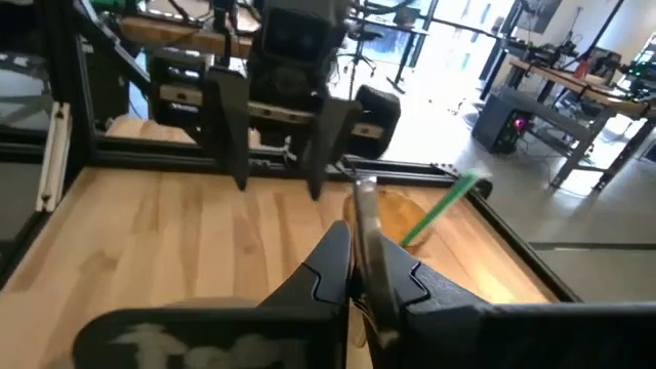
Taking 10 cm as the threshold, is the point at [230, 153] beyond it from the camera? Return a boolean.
True
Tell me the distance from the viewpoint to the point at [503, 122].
~320.2 cm
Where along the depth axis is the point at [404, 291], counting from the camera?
~6.6 cm
